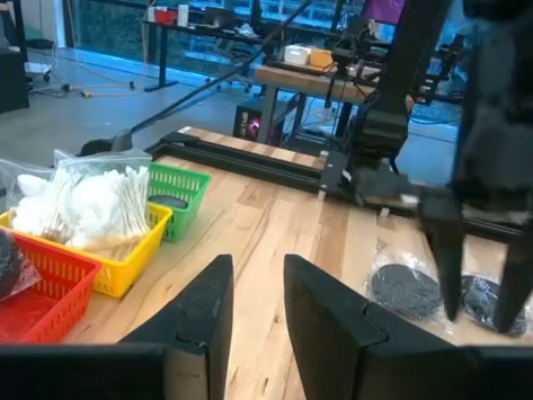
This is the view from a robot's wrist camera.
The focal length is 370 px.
If the green tray at pixel (x=176, y=181) were pushed directly away from the centre of the photo, which way would it move in the image, left or right?
left
Is the part of the green tray at pixel (x=176, y=181) lost if only the left half of the frame is kept?
no
